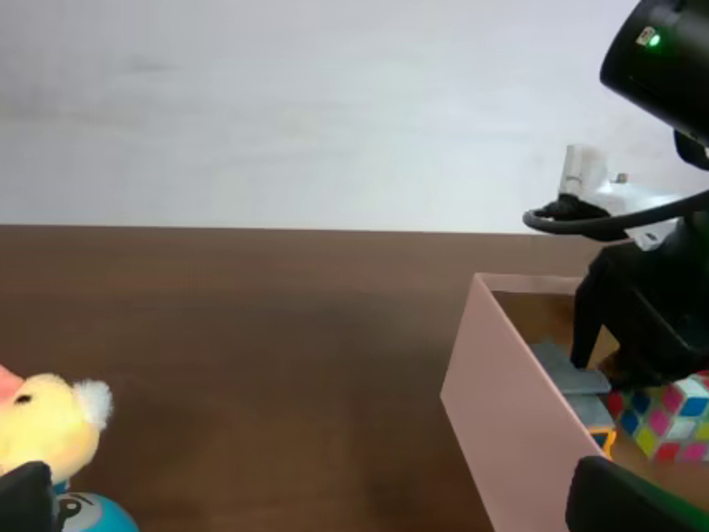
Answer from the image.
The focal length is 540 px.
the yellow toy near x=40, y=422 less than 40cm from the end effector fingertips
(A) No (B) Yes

B

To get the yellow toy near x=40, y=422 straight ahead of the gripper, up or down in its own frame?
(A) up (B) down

B

